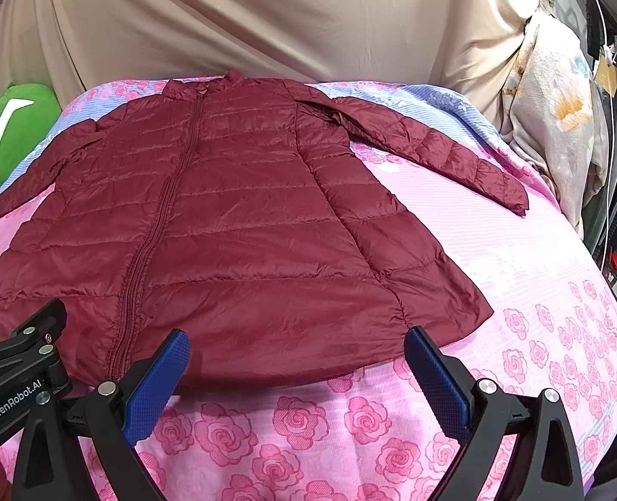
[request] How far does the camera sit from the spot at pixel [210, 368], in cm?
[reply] 13.7 cm.
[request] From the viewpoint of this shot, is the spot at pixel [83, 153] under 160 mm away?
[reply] No.
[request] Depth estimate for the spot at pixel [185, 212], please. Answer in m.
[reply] 0.241 m.
